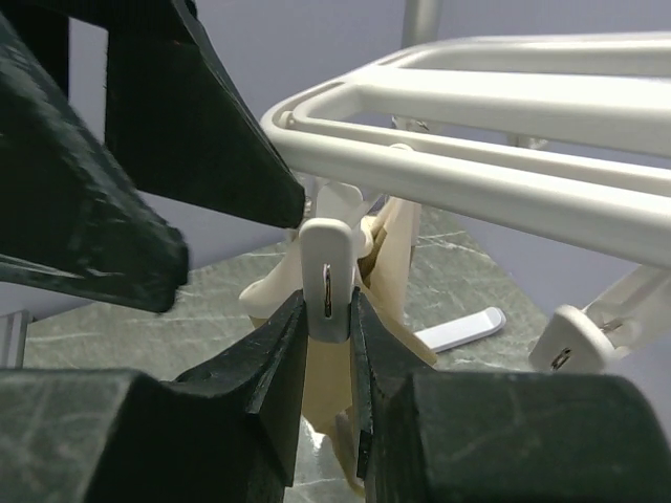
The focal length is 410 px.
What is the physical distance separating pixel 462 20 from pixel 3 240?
25.71 inches

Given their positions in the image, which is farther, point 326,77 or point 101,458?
point 326,77

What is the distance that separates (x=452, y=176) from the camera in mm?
94

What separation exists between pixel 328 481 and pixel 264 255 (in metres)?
0.365

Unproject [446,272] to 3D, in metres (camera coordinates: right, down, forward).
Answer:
(0.164, 0.038, 0.659)

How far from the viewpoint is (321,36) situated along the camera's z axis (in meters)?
0.538

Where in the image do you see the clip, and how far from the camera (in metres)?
[327,280], 0.127 metres

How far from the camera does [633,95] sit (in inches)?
4.35

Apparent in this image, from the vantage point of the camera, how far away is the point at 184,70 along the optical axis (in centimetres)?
12.2

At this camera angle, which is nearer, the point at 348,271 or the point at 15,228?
the point at 15,228

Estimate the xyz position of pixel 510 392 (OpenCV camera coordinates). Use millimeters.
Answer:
(13, 11, 33)

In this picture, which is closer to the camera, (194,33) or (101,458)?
(101,458)

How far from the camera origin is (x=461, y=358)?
21.81 inches

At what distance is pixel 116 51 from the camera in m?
0.124

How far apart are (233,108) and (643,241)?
110mm

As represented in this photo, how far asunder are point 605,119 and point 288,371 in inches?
4.22

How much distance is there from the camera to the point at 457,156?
104 mm

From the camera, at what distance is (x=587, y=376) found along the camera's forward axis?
0.035 meters
